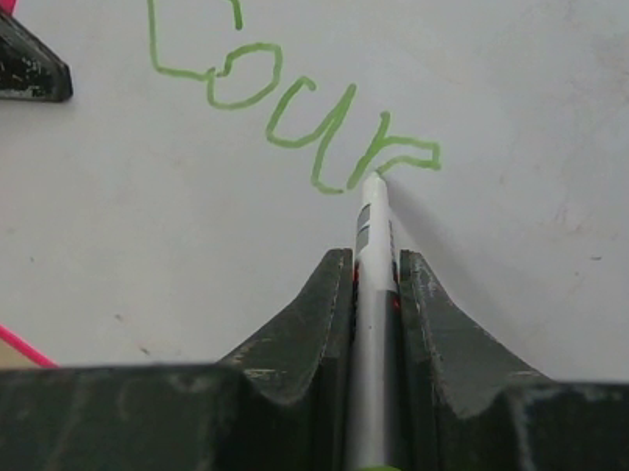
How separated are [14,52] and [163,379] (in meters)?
0.23

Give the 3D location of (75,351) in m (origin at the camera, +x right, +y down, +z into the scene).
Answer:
(-0.104, 0.051, 0.287)

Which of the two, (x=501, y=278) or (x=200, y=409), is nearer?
(x=200, y=409)

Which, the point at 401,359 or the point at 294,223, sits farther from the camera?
the point at 294,223

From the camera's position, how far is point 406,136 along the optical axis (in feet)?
0.64

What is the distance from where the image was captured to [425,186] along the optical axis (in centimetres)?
20.0

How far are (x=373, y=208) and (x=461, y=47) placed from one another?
0.06 m

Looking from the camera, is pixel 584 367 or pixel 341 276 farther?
pixel 584 367

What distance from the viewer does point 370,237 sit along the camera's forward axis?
0.15 m

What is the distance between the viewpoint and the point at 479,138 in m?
0.19

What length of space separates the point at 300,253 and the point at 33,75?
116 millimetres

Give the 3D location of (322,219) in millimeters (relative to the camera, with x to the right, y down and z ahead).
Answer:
(3, -6, 220)

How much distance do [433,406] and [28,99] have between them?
214mm

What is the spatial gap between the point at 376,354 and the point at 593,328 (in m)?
0.12

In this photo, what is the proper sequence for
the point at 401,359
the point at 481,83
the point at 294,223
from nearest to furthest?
the point at 401,359
the point at 481,83
the point at 294,223

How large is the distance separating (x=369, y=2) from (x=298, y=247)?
0.297 ft

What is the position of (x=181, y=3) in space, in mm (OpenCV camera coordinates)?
(-44, -77, 205)

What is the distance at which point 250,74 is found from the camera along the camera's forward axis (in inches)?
8.16

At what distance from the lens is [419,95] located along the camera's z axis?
0.617 feet

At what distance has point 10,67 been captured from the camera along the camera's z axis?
22.8 cm

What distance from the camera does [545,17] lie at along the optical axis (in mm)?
164

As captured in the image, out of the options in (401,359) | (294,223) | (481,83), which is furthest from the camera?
(294,223)

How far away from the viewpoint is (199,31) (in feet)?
0.68
